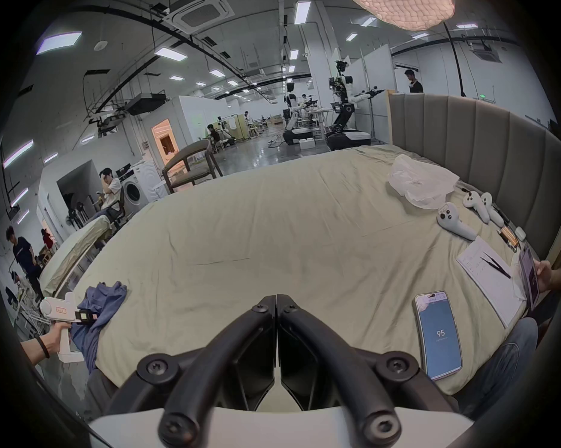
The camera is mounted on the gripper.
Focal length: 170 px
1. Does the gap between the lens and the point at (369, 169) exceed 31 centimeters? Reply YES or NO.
YES
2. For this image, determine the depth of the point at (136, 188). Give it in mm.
~2199 millimeters
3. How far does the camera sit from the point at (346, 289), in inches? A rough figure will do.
~11 inches
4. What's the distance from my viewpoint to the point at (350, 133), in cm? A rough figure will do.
~221 centimeters
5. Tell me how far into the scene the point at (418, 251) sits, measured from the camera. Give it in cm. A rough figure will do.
~29 centimeters
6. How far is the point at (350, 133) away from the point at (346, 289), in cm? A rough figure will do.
~262 centimeters
